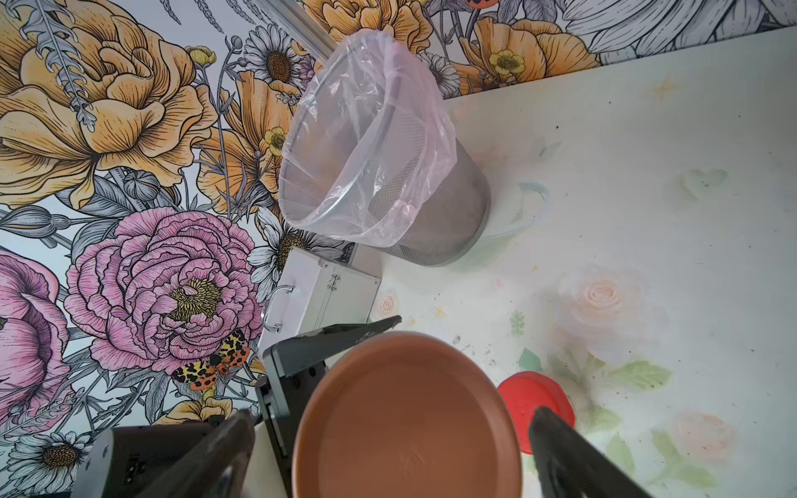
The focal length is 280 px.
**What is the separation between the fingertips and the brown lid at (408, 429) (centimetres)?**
1.0

